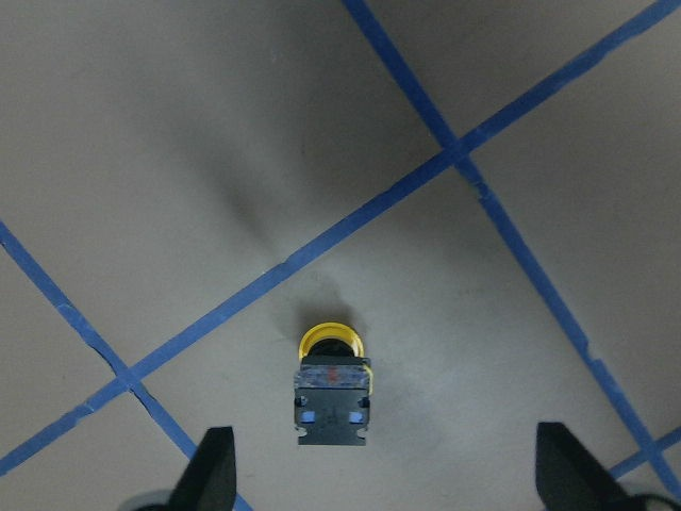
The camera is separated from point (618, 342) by 0.309 m.
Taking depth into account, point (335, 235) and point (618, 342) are 0.190 m apart.
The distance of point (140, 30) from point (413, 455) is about 0.299 m.
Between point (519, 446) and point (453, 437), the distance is 0.044 m.
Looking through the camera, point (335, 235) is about 0.289 m away.
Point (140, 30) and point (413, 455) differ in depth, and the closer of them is point (140, 30).
